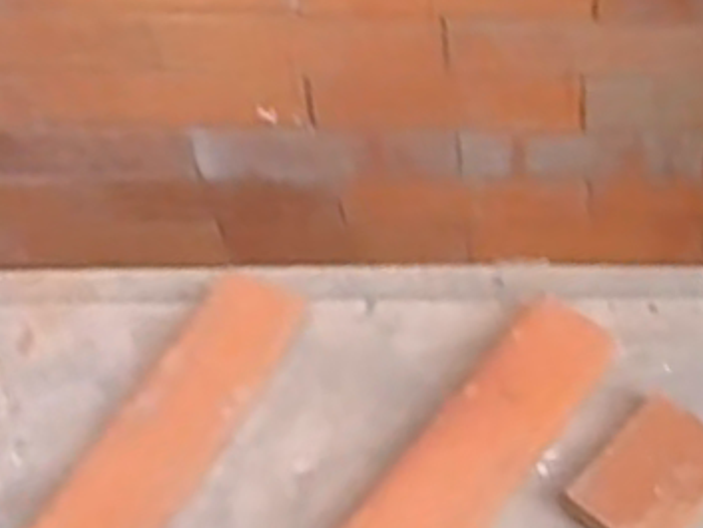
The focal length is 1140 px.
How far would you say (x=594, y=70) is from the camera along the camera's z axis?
3.086ft

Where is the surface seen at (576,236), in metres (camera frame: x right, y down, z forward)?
(0.217, -0.025, 1.090)

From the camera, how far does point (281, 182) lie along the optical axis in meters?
1.086

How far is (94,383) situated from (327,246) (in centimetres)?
43.6

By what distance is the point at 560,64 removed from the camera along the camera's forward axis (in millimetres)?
940

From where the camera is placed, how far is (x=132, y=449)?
0.673m

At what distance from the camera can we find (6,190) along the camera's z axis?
1.124m

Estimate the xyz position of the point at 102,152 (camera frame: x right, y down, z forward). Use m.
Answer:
(-0.209, -0.101, 1.067)

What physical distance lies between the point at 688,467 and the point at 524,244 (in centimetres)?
49.6

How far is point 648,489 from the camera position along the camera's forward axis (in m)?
0.617

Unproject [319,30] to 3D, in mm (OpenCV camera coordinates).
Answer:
(-24, -190, 943)

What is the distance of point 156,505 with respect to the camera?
2.170 feet

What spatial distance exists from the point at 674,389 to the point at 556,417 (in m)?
0.074

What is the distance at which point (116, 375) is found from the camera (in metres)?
0.734

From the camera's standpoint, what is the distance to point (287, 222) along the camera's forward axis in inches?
44.38
